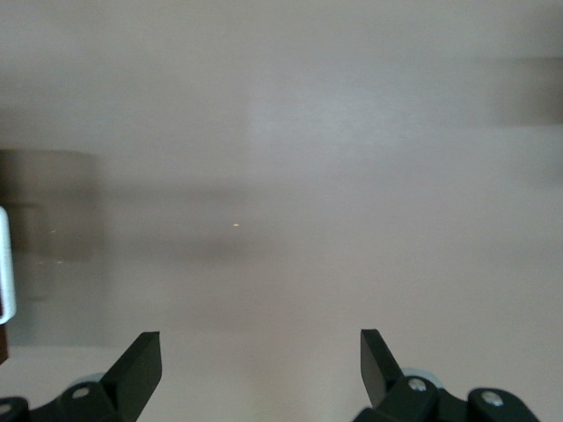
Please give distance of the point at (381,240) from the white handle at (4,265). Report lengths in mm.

about 551mm

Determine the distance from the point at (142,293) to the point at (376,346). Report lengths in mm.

about 549mm

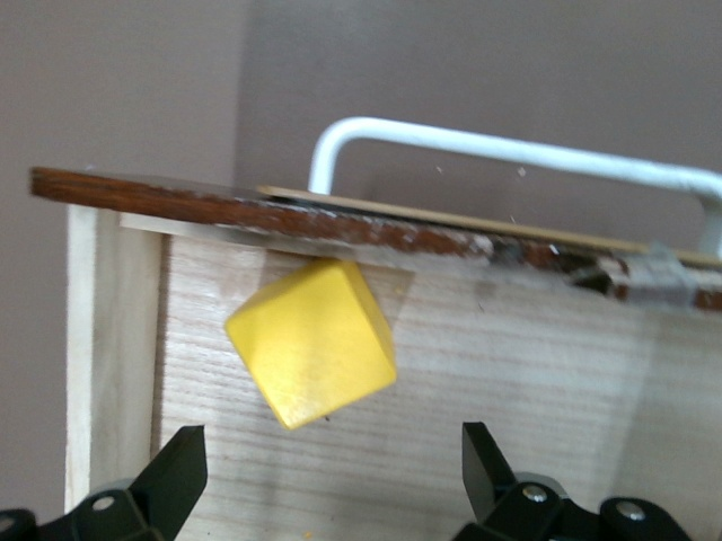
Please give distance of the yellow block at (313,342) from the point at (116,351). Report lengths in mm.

about 84mm

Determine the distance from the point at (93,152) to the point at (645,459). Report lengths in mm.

about 377mm

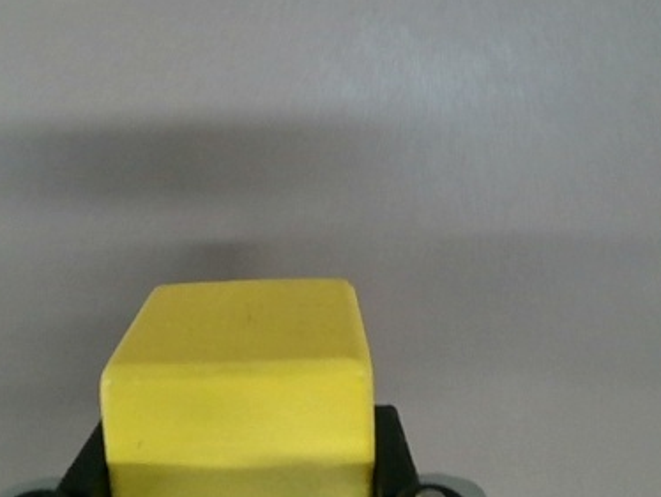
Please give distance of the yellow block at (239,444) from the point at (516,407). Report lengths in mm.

about 178mm

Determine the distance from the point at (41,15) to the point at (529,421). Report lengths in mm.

about 243mm

